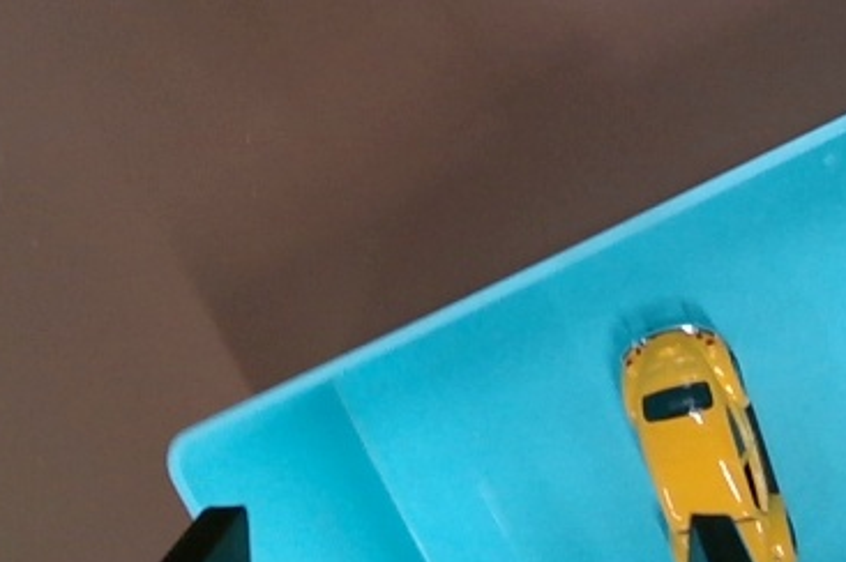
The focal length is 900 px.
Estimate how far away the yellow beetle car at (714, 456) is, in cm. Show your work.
Real span ≈ 4.4 cm
Edges: (653, 476), (762, 441)
Span in pixels = √((762 - 653)² + (476 - 441)²) = 114 px
Depth = focal length × real span / span in pixels = 900 × 4.4 / 114 = 34.7 cm
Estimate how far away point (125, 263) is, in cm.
41.6
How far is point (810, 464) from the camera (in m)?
0.355
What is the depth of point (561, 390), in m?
0.376
